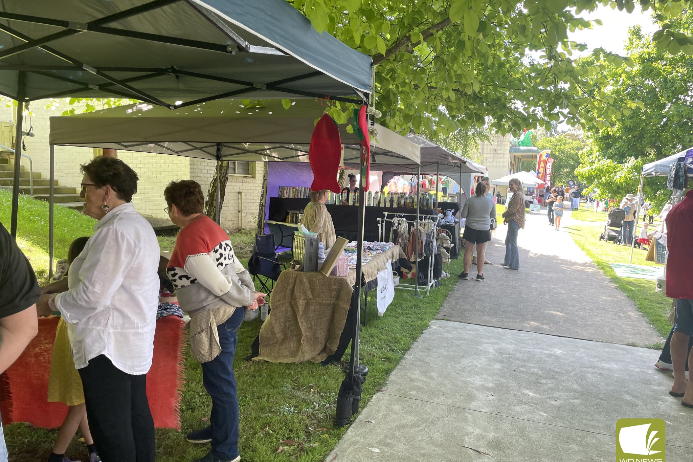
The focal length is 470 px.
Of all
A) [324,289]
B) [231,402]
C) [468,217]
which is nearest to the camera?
[231,402]

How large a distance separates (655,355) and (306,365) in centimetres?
395

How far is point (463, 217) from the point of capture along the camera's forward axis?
962 centimetres

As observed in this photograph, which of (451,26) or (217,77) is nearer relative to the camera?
(217,77)

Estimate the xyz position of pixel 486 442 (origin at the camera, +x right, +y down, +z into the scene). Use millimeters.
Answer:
(1002, 1516, 3385)

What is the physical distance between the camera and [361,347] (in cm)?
527

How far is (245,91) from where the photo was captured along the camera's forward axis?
3.61 meters

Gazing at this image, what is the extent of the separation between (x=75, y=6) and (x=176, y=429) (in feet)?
8.84

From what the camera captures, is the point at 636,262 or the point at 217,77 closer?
the point at 217,77

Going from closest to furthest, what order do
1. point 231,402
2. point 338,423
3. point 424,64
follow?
point 231,402 < point 338,423 < point 424,64

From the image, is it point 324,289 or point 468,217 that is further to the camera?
point 468,217

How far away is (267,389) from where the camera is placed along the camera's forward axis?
13.5ft

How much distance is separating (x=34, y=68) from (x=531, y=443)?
4.46m

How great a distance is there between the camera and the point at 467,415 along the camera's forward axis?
3.78 m

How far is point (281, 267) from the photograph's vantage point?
7.67 meters

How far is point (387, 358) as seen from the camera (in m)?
4.99

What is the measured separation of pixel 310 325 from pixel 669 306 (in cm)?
627

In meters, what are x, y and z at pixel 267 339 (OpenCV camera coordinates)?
(-0.81, 1.11, 4.84)

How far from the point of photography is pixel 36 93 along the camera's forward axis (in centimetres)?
427

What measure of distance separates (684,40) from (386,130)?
2.52 meters

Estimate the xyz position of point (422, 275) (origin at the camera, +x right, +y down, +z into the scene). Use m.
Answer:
(1.37, 0.80, 8.57)

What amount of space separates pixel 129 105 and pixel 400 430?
15.4 feet

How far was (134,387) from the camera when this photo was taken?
231 centimetres
